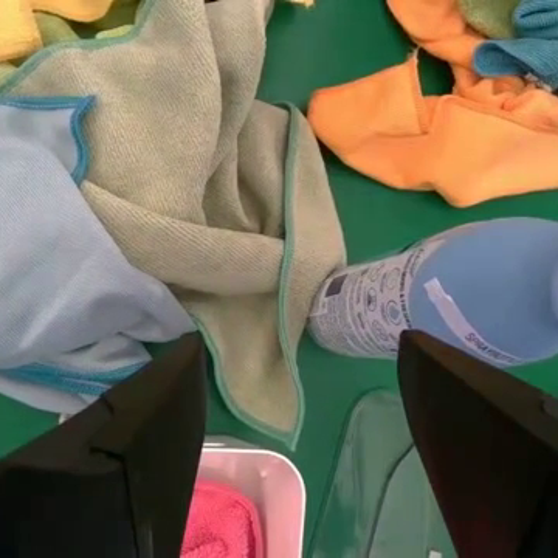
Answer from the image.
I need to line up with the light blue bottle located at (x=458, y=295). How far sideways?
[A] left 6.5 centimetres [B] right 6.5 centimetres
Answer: [B] right 6.5 centimetres
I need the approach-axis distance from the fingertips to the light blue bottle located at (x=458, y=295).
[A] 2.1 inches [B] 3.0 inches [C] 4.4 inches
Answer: [B] 3.0 inches
